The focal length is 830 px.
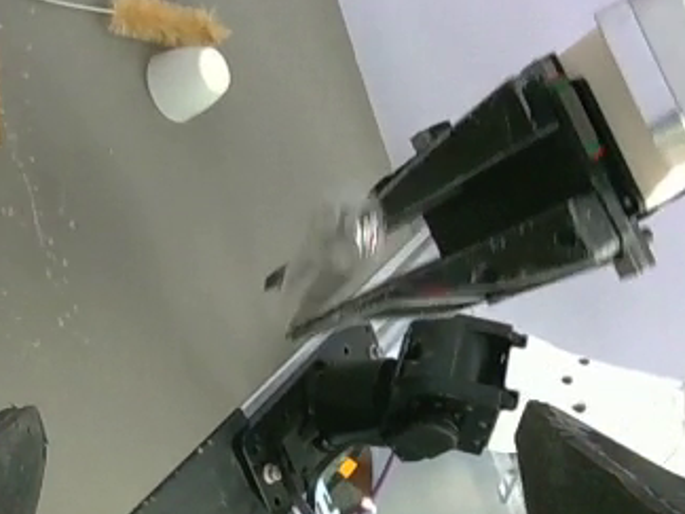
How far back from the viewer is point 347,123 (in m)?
0.726

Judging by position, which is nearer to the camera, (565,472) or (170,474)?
(565,472)

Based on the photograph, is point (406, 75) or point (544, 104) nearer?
point (544, 104)

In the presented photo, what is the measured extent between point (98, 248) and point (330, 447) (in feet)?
0.759

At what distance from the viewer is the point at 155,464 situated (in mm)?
467

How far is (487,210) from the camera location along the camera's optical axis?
0.310m

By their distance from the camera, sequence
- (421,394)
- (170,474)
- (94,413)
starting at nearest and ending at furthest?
1. (94,413)
2. (170,474)
3. (421,394)

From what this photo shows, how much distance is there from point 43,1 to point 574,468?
1.381 ft

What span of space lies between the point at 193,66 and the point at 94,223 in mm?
118

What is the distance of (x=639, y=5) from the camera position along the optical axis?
235 millimetres

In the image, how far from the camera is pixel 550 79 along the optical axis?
11.12 inches

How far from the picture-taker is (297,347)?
0.610m

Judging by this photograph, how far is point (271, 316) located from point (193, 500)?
0.152m

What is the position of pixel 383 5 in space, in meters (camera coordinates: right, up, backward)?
(0.037, 0.234, -0.799)

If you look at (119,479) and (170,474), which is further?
(170,474)

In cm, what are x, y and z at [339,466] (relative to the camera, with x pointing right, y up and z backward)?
(-0.3, -16.1, -62.6)

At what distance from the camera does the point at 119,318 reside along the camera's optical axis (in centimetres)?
46.3

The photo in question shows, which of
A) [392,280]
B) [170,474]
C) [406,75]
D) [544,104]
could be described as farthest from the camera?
[406,75]

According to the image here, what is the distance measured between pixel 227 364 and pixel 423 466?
28.1cm

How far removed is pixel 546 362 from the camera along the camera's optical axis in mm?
528

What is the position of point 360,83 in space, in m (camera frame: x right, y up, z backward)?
(0.015, 0.155, -0.761)

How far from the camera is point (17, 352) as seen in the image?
40.0 centimetres

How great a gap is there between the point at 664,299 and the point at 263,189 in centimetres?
43.2
